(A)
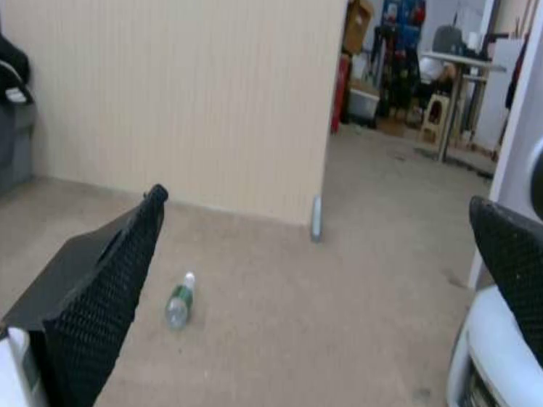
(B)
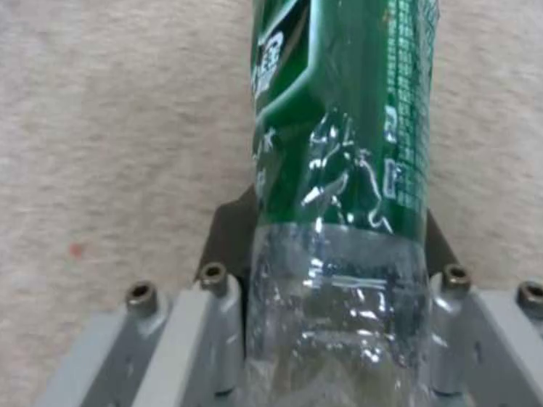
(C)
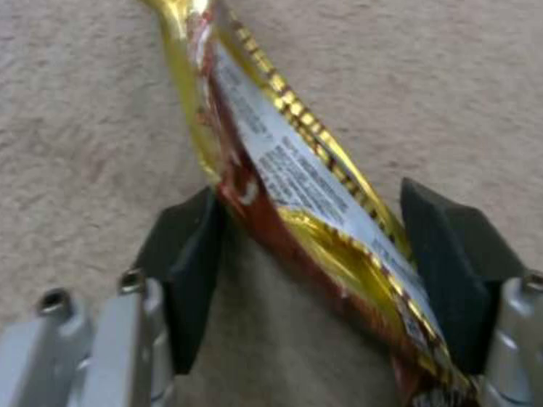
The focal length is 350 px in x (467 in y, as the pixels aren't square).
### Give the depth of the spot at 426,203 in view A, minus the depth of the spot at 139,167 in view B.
6.3 feet.

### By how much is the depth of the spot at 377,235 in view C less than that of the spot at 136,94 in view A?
4.4 feet.

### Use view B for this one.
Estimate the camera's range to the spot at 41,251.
Roughly 0.6 feet.

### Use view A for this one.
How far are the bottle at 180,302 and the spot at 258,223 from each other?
Roughly 2.1 feet.

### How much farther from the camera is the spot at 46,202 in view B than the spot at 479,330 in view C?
0.3 feet.

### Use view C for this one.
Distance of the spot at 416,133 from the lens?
Roughly 0.5 feet.

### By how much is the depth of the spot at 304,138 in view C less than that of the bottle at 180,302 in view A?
2.5 feet.

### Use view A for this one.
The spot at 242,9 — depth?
Roughly 4.5 feet.

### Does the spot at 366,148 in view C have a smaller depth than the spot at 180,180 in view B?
Yes.

